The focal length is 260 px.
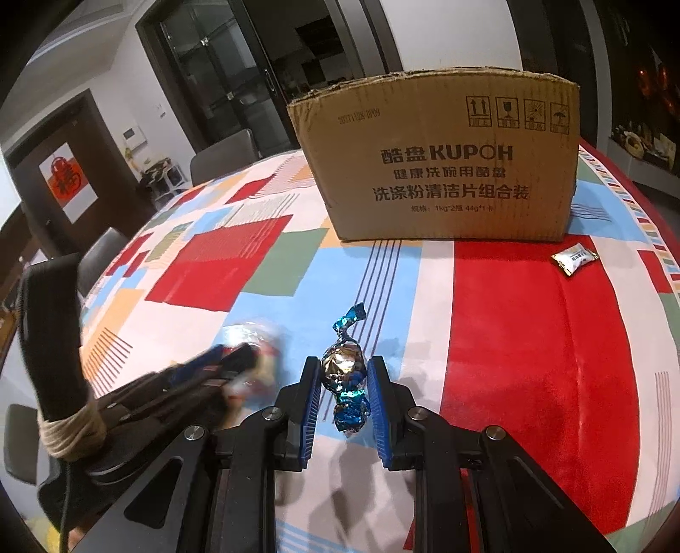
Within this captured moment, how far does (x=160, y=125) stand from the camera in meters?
1.379

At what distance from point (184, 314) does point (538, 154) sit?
40.2 cm

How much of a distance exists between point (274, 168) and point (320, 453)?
61.4 centimetres

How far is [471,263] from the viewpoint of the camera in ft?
0.677

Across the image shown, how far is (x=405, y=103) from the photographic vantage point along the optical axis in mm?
144

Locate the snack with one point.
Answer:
(255,340)

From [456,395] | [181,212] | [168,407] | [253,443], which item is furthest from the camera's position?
[181,212]

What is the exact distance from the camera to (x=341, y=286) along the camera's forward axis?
0.235m

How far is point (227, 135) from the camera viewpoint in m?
1.544

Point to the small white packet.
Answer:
(574,257)

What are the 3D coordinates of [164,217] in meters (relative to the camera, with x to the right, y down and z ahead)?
(-0.638, -0.270, 0.744)

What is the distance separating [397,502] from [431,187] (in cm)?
22.3

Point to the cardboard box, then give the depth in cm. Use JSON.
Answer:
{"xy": [438, 170], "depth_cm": 17.9}

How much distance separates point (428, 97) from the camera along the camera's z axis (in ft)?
0.443

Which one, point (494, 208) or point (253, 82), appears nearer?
point (494, 208)

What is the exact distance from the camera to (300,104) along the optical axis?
0.536 ft

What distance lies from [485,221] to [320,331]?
17.1 centimetres

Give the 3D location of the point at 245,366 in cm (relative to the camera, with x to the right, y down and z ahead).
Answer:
(-6.5, 4.8, 15.9)

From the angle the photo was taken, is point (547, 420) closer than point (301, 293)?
Yes

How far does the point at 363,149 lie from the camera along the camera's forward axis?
7.24 inches
